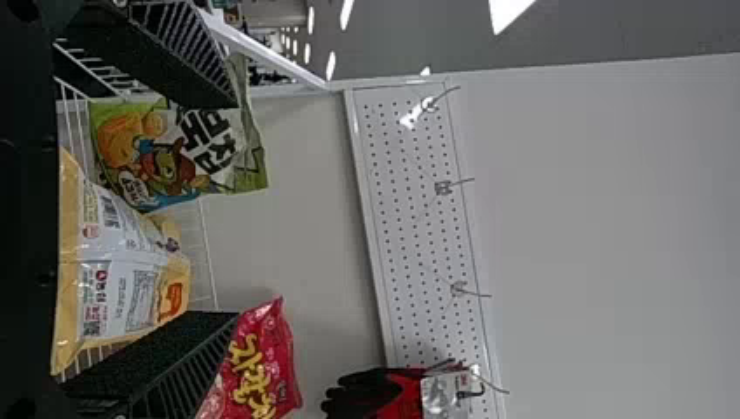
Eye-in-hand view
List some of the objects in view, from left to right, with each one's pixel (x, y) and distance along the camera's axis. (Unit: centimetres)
yellow snack bag: [124, 274], 35.3 cm
green snack bag: [156, 154], 43.8 cm
red snack bag: [255, 379], 53.7 cm
red and black glove: [376, 393], 55.4 cm
white pegboard panel: [417, 227], 65.1 cm
metal pegboard hook: [428, 105], 66.3 cm
metal pegboard hook: [445, 187], 66.5 cm
metal pegboard hook: [458, 288], 66.0 cm

